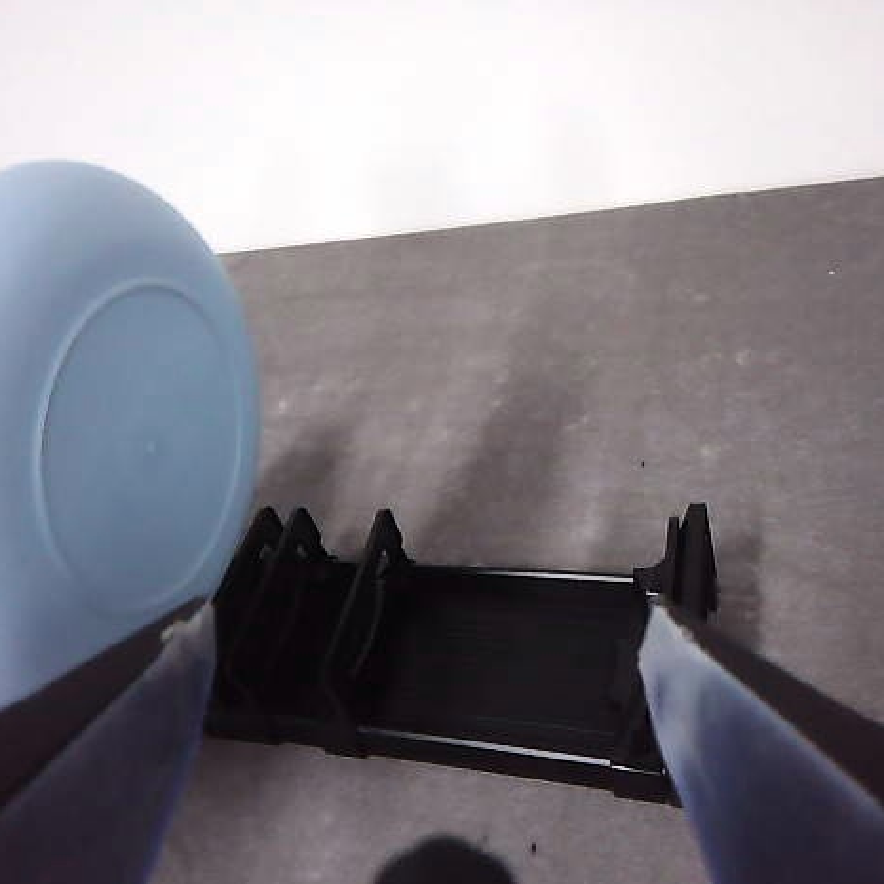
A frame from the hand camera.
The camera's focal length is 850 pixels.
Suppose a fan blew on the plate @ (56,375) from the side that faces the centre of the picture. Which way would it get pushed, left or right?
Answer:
Left.
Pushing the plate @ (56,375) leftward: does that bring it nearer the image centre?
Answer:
No.
